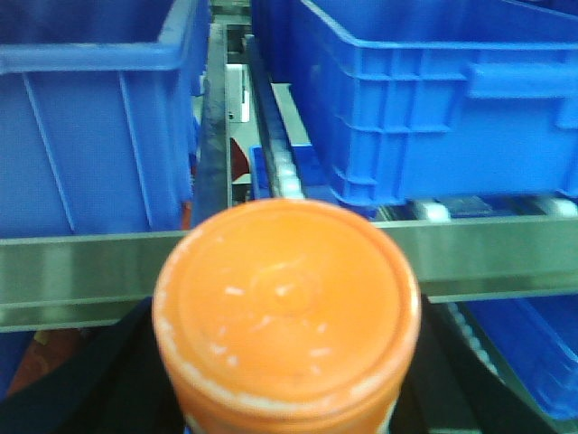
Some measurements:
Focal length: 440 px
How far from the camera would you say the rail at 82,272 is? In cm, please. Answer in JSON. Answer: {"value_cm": 38.9}
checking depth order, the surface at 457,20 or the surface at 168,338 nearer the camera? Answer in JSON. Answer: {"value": "surface at 168,338"}
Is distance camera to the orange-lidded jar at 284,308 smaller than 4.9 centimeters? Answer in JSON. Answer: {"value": false}
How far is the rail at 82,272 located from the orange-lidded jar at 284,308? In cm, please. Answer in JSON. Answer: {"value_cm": 35.4}
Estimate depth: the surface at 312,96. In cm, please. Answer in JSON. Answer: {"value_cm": 57.7}
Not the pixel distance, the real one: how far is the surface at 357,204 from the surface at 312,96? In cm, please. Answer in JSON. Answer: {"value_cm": 18.3}
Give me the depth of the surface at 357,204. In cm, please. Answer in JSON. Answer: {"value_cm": 46.3}
